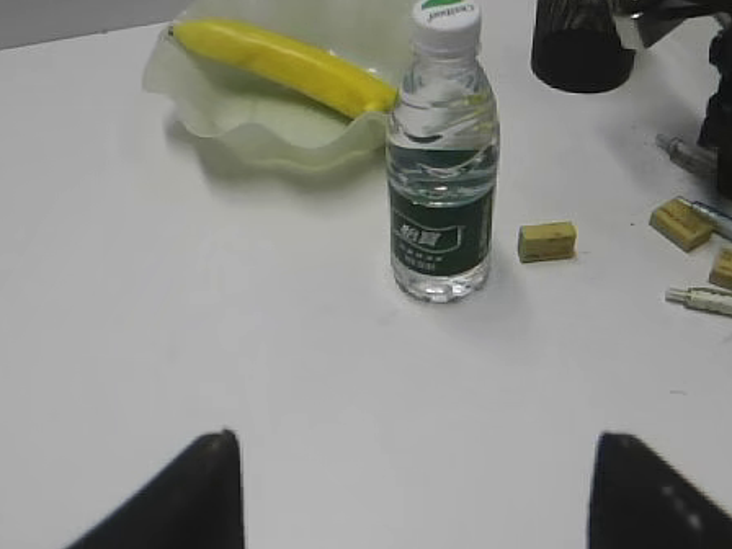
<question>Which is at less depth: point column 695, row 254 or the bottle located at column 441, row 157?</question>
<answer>bottle located at column 441, row 157</answer>
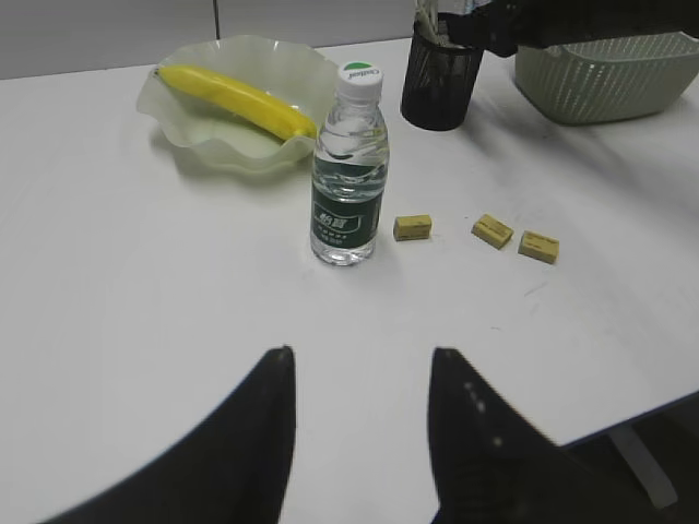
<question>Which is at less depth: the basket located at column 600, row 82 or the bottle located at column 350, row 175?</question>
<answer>bottle</answer>
